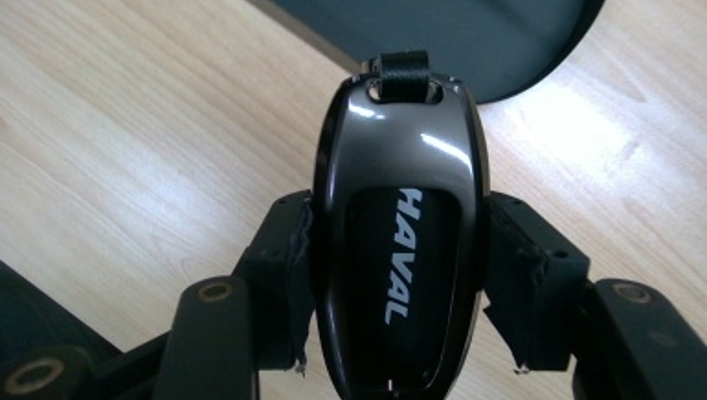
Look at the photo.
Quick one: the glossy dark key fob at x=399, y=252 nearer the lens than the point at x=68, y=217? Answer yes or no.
Yes.
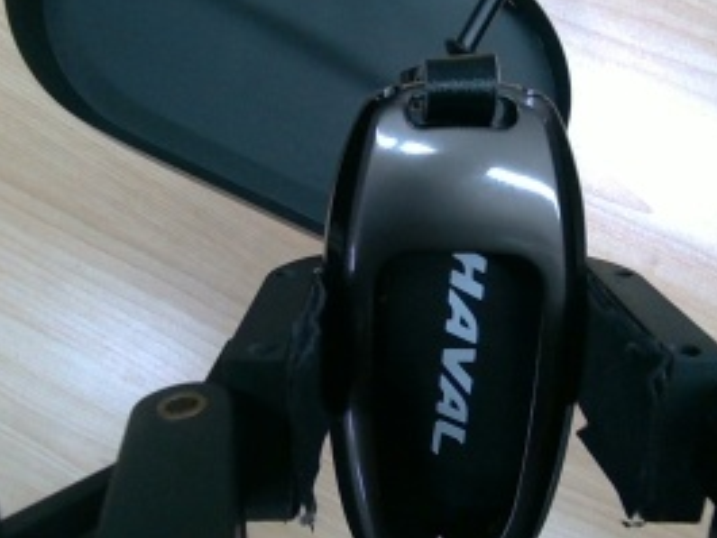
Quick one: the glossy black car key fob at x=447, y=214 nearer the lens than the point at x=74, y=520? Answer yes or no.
No.
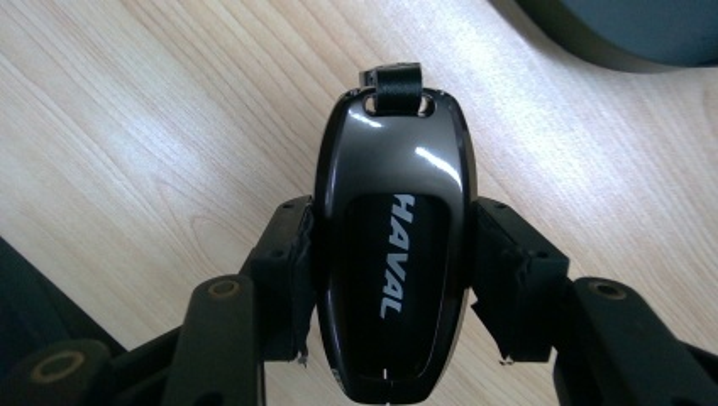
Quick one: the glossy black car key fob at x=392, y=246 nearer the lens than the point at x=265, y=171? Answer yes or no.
Yes.
